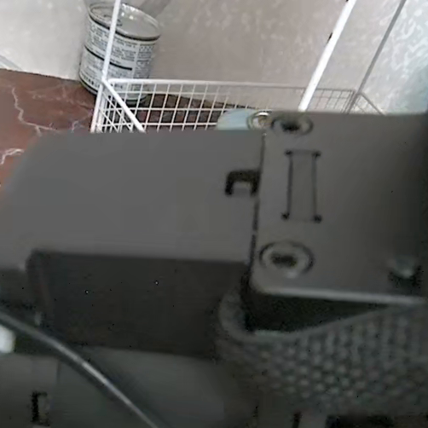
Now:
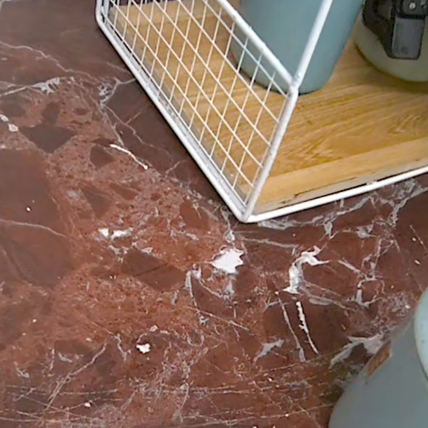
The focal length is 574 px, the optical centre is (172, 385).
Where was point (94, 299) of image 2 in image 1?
hidden
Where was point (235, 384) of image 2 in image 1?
out of view
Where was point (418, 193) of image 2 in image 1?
hidden
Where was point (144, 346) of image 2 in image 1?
out of view
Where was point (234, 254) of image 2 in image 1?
hidden
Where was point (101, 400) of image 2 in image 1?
out of view
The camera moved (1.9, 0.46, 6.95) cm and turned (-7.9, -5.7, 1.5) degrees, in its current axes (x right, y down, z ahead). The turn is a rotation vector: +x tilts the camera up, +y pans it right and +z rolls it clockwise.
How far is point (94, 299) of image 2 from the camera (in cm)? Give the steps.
In image 1: hidden, so can't triangulate
Depth ≈ 29.2 cm
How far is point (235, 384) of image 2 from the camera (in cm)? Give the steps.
In image 1: out of view, so can't triangulate
Depth ≈ 28.5 cm
